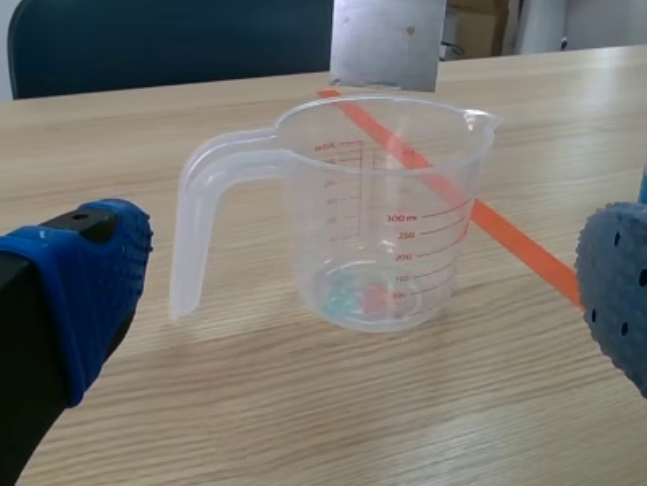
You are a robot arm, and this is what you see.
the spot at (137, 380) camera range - 25.8 cm.
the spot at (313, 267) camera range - 27.3 cm.
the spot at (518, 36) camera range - 267.5 cm.
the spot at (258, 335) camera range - 28.8 cm.
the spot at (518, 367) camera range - 27.2 cm.
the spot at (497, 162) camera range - 46.9 cm.
